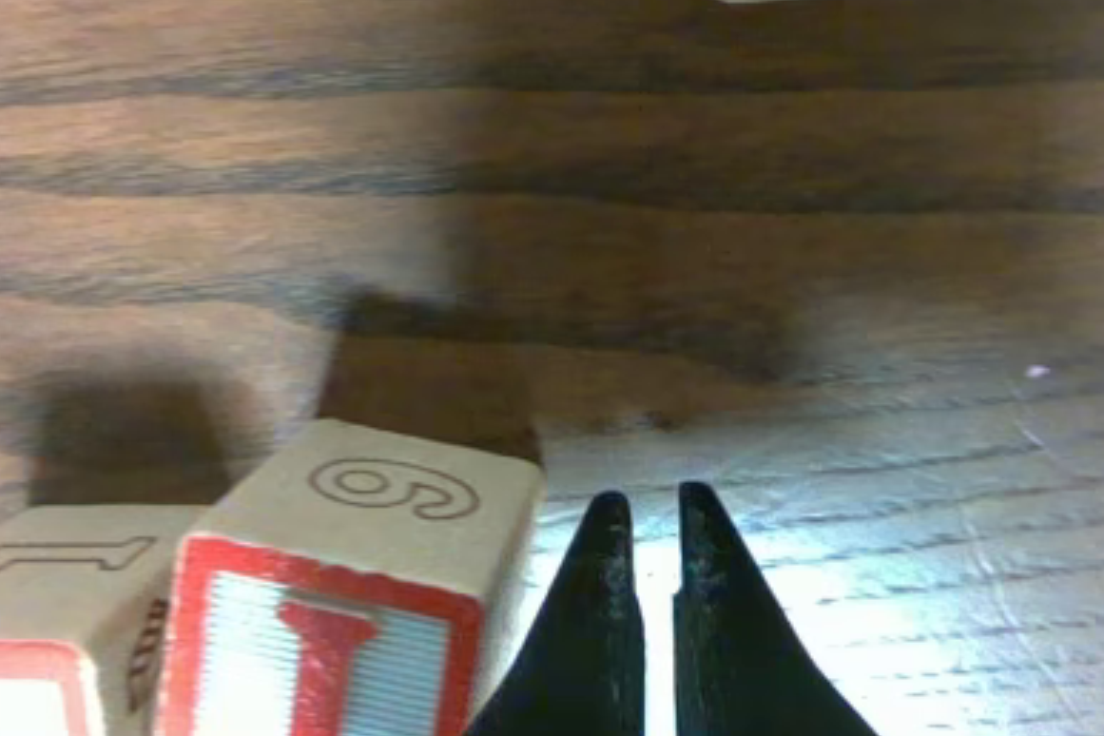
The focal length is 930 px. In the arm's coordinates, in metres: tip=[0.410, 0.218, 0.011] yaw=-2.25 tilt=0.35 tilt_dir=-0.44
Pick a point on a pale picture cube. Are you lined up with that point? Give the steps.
Pale picture cube: at (349, 563)
Where the gripper would land: (642, 509)
Offset right in the picture ~ -0.024 m
Offset up in the picture ~ 0.006 m (measured parallel to the ground, though from here the point appears below the landing spot)
Picture right, in the arm's axes = (cos(yaw), sin(yaw)) = (cos(-2.25), sin(-2.25)) = (-0.628, -0.778)
Picture up, in the arm's axes = (-sin(yaw), cos(yaw)) = (0.778, -0.628)
Move = offset right * picture right + offset up * picture up = -0.024 * (-0.628, -0.778) + 0.006 * (0.778, -0.628) = (0.020, 0.015) m
Goal = tip + move = (0.410, 0.218) + (0.020, 0.015) = (0.430, 0.233) m
Length of the move = sqrt(0.020**2 + 0.015**2) = 0.025 m
Lined up (within 0.02 m)? 0.025 >= 0.02, so no
